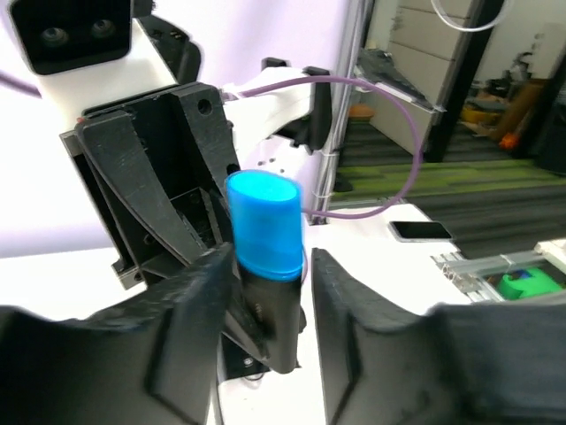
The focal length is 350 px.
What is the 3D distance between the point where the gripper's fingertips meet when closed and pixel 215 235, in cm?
3.5

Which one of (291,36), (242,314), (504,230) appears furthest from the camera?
(504,230)

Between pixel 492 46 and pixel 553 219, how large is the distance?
6.947 feet

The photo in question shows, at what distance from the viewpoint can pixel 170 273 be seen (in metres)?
0.176

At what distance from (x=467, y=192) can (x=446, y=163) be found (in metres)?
0.538

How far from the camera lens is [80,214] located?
703mm

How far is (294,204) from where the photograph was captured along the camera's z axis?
10.6cm

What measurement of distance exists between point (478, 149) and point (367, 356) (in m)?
4.154

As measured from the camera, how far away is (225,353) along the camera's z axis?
53.0cm

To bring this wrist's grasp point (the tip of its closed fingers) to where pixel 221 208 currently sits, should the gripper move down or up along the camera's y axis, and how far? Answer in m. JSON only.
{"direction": "up", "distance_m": 0.020}

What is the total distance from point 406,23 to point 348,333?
143.41 inches

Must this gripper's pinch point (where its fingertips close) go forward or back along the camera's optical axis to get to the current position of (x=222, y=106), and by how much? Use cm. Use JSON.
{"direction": "forward", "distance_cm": 2.1}

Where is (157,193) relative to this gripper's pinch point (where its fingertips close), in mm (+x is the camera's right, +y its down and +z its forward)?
(-49, -26, 4)

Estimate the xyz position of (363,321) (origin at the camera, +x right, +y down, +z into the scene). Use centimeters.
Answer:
(1.7, 2.2, 7.1)

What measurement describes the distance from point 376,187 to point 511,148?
1.919 m

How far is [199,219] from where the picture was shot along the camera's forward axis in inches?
6.75

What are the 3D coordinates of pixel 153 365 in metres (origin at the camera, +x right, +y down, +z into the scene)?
(-0.028, 0.032, 0.074)

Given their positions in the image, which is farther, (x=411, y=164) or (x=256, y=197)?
(x=411, y=164)

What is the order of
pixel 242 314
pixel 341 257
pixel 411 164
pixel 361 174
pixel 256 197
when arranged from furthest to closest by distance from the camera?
pixel 411 164, pixel 361 174, pixel 341 257, pixel 242 314, pixel 256 197

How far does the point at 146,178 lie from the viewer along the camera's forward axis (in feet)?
0.499

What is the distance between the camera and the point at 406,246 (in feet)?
2.656

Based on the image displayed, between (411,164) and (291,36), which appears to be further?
(411,164)

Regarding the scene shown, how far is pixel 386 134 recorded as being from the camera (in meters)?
3.593

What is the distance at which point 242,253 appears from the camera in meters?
0.120

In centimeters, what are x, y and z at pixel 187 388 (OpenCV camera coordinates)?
(-2.8, 5.0, 10.0)

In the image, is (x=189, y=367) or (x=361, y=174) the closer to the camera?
(x=189, y=367)
